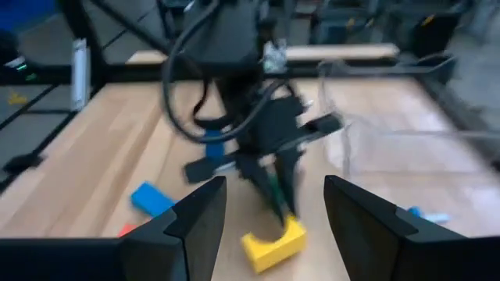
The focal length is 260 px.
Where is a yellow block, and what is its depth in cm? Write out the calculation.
Pixel: (266, 253)
Edge pixels: (247, 256), (304, 228)
Apparent size = sqrt((304 - 247)^2 + (256 - 228)^2) = 64 px
Actual size: about 6.7 cm
Distance = focal length * actual size / apparent size = 260 * 6.7 / 64 = 27.2 cm
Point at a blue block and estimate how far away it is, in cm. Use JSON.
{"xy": [150, 200], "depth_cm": 33.0}
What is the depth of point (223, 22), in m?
0.203
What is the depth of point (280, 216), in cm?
26.9
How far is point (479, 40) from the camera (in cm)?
269.1
